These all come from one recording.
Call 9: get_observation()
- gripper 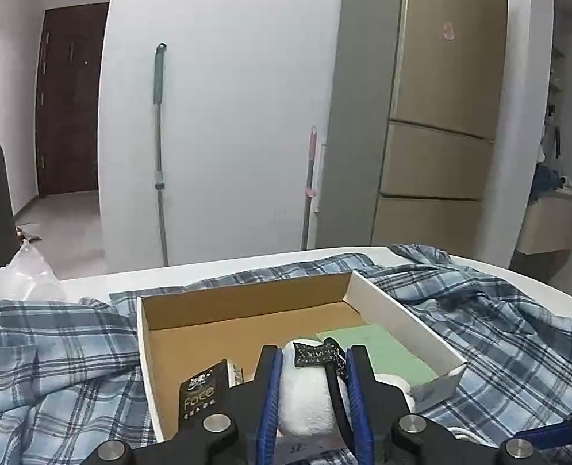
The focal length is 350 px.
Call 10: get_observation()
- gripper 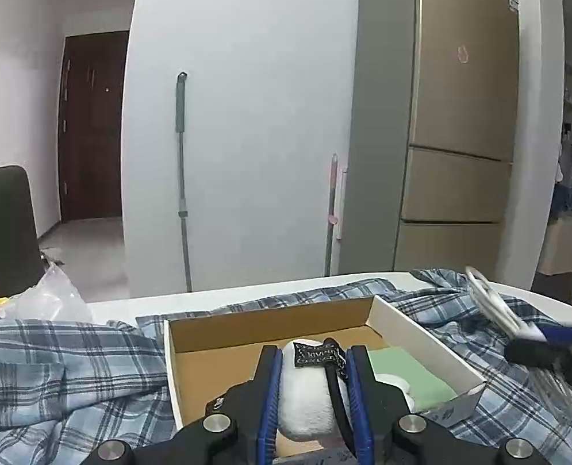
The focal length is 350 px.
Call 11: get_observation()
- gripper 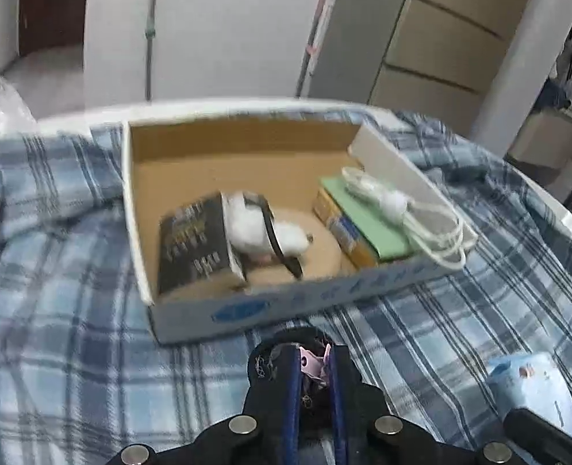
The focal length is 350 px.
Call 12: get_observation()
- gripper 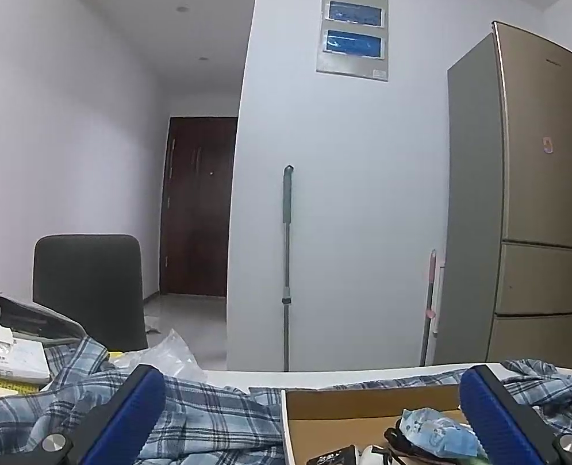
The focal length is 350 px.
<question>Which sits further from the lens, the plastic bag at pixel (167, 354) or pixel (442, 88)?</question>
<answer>Pixel (442, 88).</answer>
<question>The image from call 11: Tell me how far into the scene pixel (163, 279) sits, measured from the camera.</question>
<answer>I'd estimate 19cm.</answer>
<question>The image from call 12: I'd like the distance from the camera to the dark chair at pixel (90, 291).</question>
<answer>Roughly 91cm from the viewpoint.</answer>
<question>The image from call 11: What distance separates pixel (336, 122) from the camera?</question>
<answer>It's 34cm away.</answer>
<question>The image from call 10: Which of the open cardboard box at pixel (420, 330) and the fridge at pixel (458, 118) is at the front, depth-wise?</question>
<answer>The open cardboard box is the nearer one.</answer>
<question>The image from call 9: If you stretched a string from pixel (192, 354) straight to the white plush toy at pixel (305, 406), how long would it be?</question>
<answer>Estimated: 22cm.</answer>
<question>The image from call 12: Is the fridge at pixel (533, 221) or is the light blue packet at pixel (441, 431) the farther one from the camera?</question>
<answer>I think the fridge.</answer>
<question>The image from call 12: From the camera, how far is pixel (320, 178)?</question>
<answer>146cm.</answer>
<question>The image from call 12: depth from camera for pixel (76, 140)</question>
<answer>Estimated at 209cm.</answer>
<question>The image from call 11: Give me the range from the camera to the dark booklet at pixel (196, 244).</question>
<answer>Somewhere near 19cm.</answer>
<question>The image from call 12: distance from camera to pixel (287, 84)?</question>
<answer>Somewhere near 146cm.</answer>
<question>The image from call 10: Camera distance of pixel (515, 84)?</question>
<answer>I'd estimate 108cm.</answer>
